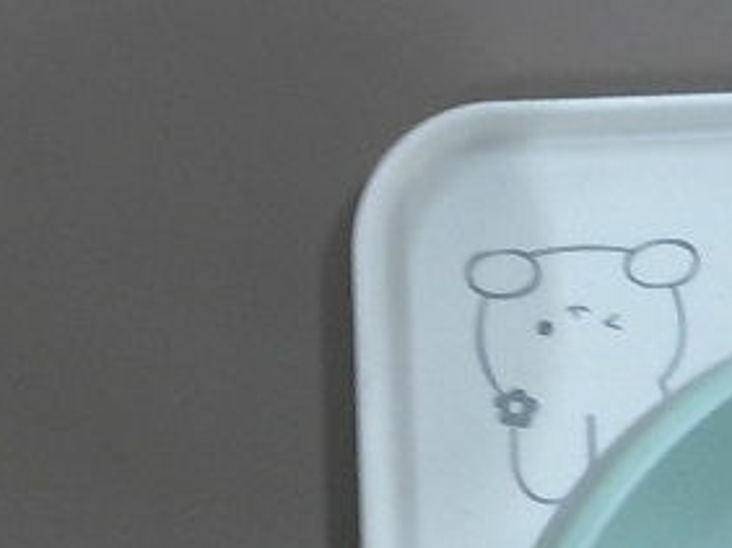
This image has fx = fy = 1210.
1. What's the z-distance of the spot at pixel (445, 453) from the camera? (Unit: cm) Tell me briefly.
I'd say 29.9 cm.
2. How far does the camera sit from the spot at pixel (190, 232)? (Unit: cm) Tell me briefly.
Its depth is about 29.1 cm.
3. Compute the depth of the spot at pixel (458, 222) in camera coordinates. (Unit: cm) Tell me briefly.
29.9 cm, roughly.
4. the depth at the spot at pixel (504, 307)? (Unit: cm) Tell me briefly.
I'd say 30.1 cm.
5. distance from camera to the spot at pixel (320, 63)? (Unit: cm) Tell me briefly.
29.6 cm, roughly.
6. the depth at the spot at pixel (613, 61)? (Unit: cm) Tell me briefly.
Around 30.7 cm.
